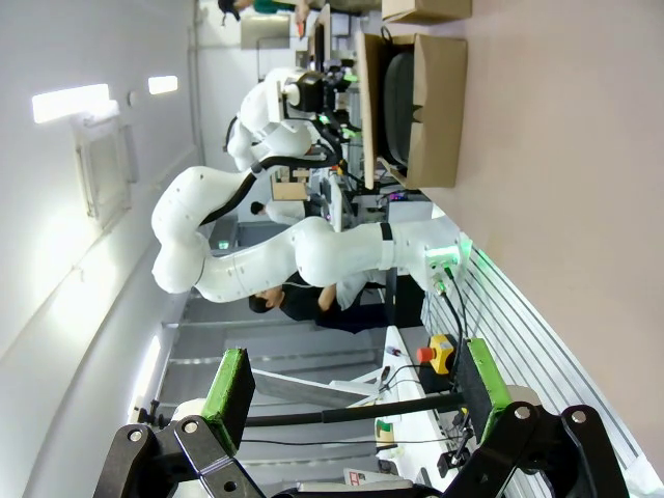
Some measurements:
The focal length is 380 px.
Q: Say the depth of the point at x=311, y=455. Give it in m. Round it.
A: 2.69 metres
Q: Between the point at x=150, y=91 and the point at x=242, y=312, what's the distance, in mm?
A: 2661 millimetres
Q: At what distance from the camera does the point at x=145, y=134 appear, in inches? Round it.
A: 129 inches
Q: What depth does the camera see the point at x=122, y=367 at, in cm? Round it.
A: 258 centimetres
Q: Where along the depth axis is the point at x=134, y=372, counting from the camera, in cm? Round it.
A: 276 centimetres
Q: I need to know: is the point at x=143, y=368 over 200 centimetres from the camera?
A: yes
